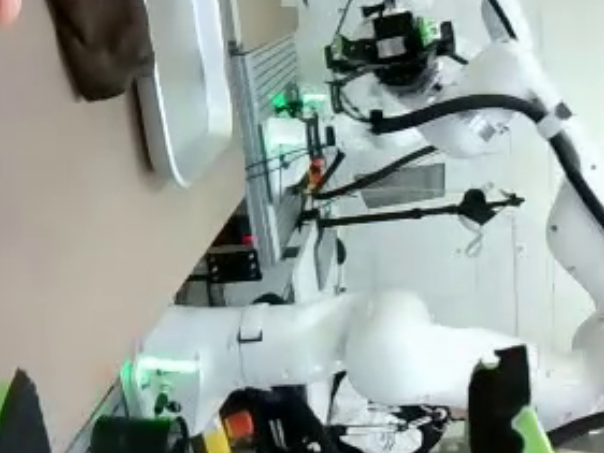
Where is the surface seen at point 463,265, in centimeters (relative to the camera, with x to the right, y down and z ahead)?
(84.1, 21.0, 402.0)

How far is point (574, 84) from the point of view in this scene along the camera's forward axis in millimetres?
3778

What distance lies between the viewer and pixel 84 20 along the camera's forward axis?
562 mm

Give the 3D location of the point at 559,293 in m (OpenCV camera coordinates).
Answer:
(1.372, 0.372, 4.007)

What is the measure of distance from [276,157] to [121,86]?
4.994 ft

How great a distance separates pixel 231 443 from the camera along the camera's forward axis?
4.059ft

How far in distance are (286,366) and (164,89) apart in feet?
1.361

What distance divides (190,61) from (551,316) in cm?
354.6

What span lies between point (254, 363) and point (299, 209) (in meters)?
1.526

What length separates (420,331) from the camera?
3.242 ft

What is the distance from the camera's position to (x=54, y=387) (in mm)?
521

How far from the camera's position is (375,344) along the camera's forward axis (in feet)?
3.208

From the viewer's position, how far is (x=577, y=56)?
12.220 feet

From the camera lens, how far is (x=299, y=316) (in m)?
1.039

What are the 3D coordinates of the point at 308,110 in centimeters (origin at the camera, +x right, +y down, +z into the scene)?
(2.4, -38.2, 256.8)

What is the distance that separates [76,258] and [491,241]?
357.1cm

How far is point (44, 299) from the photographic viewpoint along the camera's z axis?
1.683 feet
